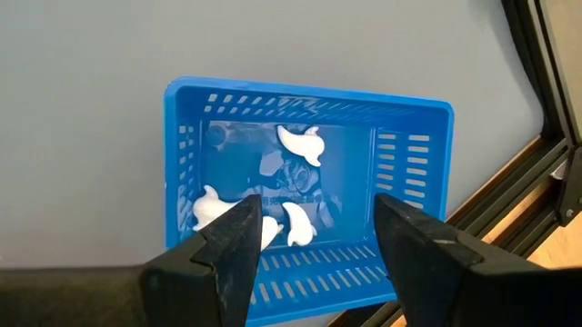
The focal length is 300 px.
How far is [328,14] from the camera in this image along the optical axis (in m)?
0.20

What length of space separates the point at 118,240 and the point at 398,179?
0.18 metres

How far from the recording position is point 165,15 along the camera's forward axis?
0.17 meters

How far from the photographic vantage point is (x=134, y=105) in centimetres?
16.5

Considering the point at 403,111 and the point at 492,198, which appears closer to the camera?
the point at 403,111

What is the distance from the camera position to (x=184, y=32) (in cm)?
17.0

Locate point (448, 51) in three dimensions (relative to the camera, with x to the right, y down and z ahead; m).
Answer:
(0.128, -0.089, 0.234)

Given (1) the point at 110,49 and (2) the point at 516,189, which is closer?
(1) the point at 110,49

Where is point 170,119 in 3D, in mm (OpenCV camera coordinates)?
(-47, -17, 117)

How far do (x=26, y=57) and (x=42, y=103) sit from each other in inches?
0.90

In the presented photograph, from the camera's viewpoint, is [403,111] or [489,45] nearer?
[403,111]

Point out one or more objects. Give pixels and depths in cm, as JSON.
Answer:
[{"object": "blue basket", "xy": [305, 194], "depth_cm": 20.3}]

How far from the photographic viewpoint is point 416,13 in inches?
8.73

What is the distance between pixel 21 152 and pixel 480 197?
0.32 m

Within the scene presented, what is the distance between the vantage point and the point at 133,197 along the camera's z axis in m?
0.17

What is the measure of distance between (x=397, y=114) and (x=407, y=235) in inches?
4.53

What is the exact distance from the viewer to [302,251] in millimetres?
203

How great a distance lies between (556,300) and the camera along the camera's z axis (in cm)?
4.1
